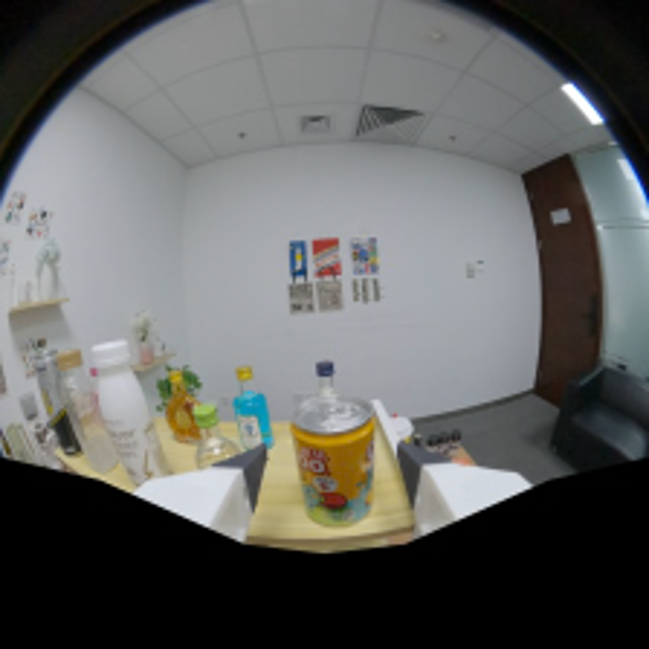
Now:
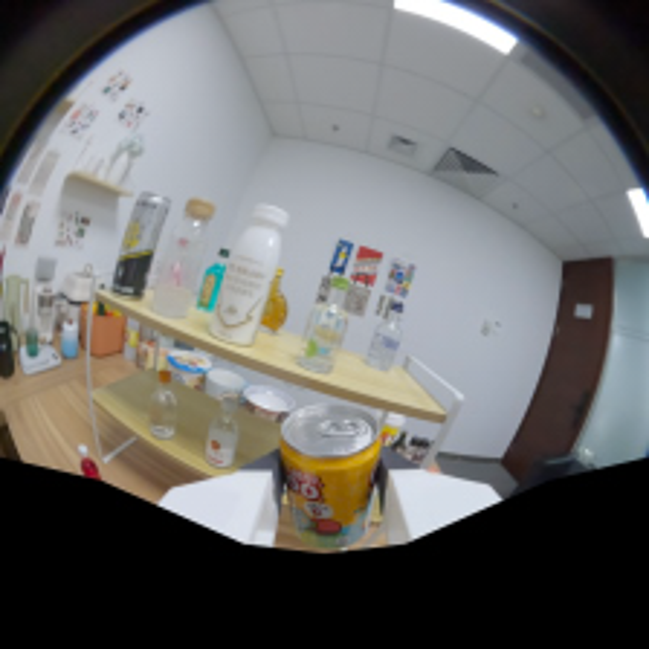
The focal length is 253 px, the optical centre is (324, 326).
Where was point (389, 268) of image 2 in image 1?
[350, 250]
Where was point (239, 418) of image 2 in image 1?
hidden
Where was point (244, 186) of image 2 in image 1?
[178, 229]
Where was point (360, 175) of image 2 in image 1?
[285, 169]
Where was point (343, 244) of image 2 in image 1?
[295, 246]
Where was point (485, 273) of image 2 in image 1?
[448, 217]
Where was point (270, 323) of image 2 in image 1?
[192, 431]
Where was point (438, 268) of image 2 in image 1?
[399, 230]
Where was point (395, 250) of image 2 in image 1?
[349, 230]
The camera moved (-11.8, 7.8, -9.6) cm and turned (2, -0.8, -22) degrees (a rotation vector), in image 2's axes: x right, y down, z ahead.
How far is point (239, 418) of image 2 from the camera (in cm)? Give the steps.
Match in image 1: hidden, so can't triangulate
Estimated depth: about 40.8 cm
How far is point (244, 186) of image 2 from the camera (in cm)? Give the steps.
Match in image 1: (178, 229)
Lens distortion: too large to triangulate
Estimated depth: about 194.2 cm
